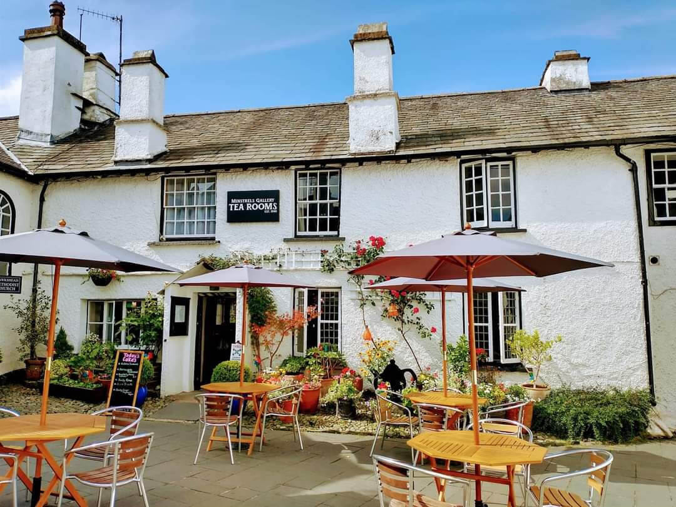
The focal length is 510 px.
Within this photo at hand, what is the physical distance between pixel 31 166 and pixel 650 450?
1473cm

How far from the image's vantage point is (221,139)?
13703mm

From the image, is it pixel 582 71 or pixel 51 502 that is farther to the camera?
pixel 582 71

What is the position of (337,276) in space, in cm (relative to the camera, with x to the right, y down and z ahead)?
(-1, 52, 1129)

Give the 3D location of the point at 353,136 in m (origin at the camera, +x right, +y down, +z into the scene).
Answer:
(0.37, -2.69, 11.80)

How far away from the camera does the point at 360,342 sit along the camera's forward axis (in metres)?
11.0

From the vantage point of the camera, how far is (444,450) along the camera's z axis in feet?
14.4

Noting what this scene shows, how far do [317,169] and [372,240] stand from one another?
2.19 metres

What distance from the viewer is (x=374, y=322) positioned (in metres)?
11.0

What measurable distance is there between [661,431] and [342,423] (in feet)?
18.6

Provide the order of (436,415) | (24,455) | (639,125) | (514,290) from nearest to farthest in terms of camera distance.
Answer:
1. (24,455)
2. (436,415)
3. (514,290)
4. (639,125)

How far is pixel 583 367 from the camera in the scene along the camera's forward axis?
994 cm

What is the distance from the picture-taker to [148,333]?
1153cm

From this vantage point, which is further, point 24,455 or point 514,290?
point 514,290

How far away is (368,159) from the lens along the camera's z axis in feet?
37.4

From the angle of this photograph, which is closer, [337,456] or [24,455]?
[24,455]

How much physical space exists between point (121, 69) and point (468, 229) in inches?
467

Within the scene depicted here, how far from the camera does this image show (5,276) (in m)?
11.8

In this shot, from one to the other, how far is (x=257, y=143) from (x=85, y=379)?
6757mm

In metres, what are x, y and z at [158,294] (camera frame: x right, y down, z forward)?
(-4.15, 0.95, 11.85)

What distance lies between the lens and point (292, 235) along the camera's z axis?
1179 centimetres

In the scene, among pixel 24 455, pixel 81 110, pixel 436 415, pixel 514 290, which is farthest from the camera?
pixel 81 110

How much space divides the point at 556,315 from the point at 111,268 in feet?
27.0
